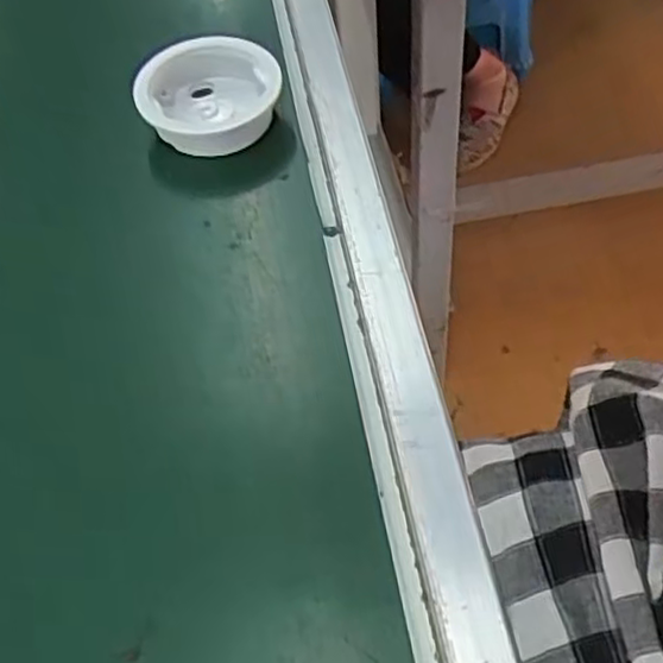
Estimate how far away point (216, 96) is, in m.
0.400
